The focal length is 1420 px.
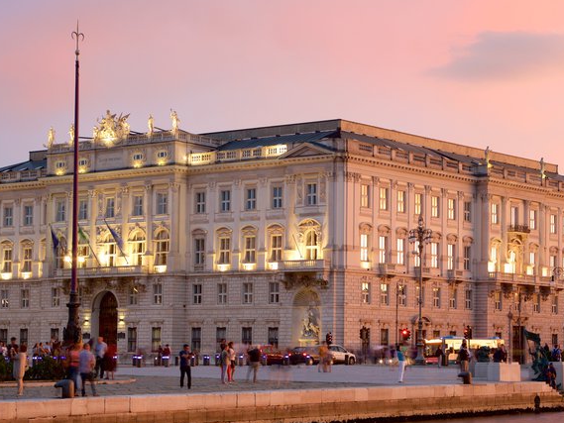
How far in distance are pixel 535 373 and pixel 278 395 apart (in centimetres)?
1828

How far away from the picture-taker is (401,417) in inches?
1634

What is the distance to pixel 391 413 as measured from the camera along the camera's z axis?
4118cm

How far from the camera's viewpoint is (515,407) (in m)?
46.9

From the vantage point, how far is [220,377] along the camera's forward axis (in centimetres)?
5599

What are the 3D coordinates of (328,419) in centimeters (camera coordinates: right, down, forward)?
(129, 576, 3913)

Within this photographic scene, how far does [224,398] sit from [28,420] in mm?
6289

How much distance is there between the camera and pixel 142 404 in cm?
3397

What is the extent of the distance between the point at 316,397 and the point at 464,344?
31708 millimetres

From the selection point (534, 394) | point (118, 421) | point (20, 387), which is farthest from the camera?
point (534, 394)

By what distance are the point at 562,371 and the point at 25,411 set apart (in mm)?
26681

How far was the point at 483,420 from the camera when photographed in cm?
4275

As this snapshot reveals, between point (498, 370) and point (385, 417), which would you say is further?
point (498, 370)

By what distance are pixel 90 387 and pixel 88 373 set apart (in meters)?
5.57

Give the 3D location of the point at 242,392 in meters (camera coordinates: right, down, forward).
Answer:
(-1.05, 4.81, 37.57)

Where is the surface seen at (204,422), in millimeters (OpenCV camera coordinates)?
(-1928, 5269, 35378)

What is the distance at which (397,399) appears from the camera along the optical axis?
1636 inches

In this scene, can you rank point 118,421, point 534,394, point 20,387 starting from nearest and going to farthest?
point 118,421 < point 20,387 < point 534,394

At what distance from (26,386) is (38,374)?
9.05 feet

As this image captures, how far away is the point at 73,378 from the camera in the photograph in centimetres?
3841

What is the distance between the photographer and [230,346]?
5183 cm

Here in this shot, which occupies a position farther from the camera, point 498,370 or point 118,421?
point 498,370

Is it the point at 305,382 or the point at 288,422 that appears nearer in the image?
the point at 288,422
